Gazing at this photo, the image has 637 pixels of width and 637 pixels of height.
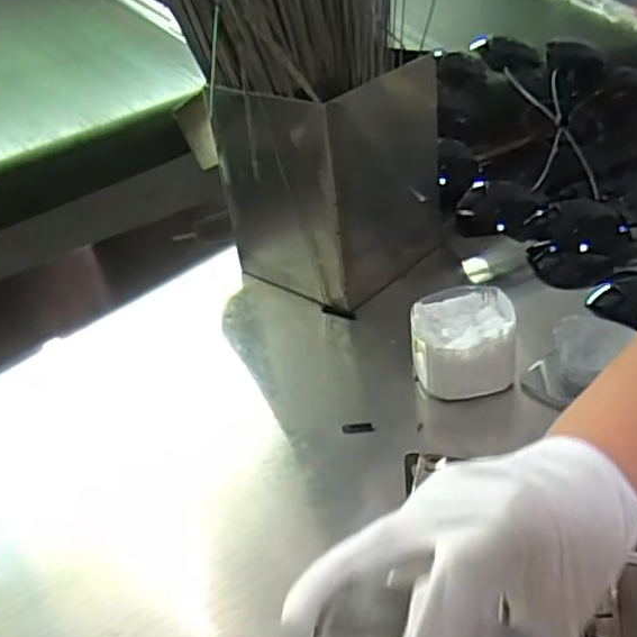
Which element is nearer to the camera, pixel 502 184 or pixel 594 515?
pixel 594 515

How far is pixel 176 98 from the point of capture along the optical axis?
78.3 centimetres

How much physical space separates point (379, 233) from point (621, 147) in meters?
0.329

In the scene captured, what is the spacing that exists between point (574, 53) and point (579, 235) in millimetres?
322

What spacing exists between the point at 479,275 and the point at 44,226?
46.2cm

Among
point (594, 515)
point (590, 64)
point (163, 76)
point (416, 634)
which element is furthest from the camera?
point (590, 64)

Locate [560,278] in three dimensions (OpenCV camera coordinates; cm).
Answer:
(22.9, -3.9, 67.2)

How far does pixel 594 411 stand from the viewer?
1.166 ft

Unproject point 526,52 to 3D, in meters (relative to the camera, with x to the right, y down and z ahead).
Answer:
(0.265, -0.339, 0.887)

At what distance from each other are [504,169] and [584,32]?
12.55 inches

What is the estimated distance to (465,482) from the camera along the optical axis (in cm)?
28.7

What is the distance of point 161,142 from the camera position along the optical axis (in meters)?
0.767

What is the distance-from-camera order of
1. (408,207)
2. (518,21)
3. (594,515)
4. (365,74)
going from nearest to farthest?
(594,515), (365,74), (408,207), (518,21)

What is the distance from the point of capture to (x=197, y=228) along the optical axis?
0.813m

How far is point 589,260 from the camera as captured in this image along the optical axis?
0.684 m

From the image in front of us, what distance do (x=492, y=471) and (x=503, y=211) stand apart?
48.8 cm

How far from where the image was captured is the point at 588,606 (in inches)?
11.25

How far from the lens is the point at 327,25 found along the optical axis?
1.919ft

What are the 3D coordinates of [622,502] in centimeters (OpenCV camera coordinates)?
(12.8, 7.7, 30.3)

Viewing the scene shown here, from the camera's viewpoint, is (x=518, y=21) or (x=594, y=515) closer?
(x=594, y=515)

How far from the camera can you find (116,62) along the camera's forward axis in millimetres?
846

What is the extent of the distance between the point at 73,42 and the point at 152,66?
186 millimetres

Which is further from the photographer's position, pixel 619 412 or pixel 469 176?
pixel 469 176
